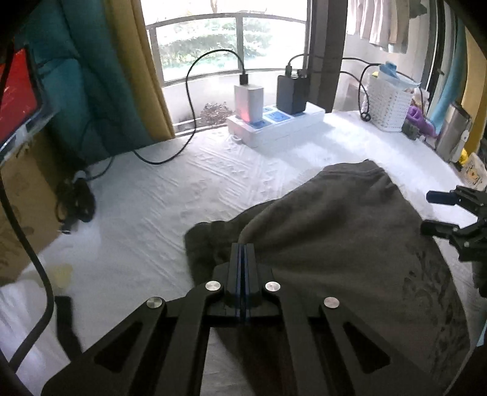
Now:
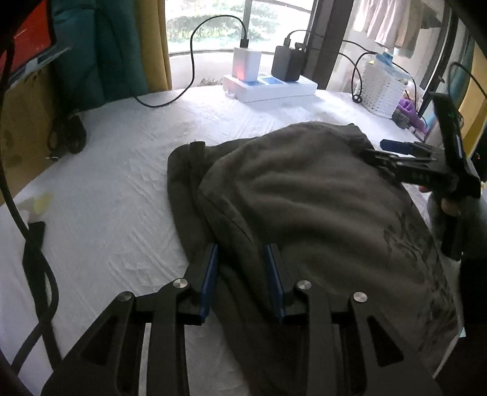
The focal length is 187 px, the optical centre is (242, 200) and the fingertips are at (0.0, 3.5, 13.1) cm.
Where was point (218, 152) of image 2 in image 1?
[238, 226]
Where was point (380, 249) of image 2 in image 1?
[400, 298]
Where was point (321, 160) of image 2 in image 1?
[345, 213]
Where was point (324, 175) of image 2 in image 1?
[349, 230]
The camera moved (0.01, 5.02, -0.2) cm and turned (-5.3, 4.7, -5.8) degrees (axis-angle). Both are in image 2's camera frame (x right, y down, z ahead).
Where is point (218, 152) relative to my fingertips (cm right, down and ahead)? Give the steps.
Match in image 1: (238, 226)
Lens distortion: small
Without the rotation = (238, 226) rotated by (5.3, -4.7, 5.8) degrees = (221, 207)
Disparity in y = 207 − 152 = 55 px
Pixels from centre = 207 − 200 = 7 px
Depth = (focal length × move down − pixels from centre × move ahead) / disparity = (187 × 5.02 − 7 × (-0.2)) / 55 = (938.74 − (-1.4)) / 55 = 940.14 / 55 = 17.1 cm
Right of the camera = (x − centre x) × depth / focal length = (218 − 242) × 17.1 / 187 = -2.2 cm
Down from the camera = (y − centre y) × depth / focal length = (152 − 200) × 17.1 / 187 = -4.4 cm
Offset = (right, down, depth) − fingertips = (-2.2, -4.4, 17.1) − (0.0, 3.5, 13.1) = (-2.2, -7.9, 4.0) cm
Would the fingertips close on that exact spot? no
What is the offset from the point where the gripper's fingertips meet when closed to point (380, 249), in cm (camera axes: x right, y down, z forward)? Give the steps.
Match in image 1: (400, 298)
Lens distortion: too large to triangulate
Estimated depth ≈ 11.6 cm
Right of the camera ≈ 11.1 cm
Down from the camera ≈ 3.9 cm
Offset = (right, down, depth) − fingertips = (11.1, 3.9, 11.6) − (0.0, 3.5, 13.1) = (11.1, 0.4, -1.5) cm
Would the fingertips close on that exact spot? no
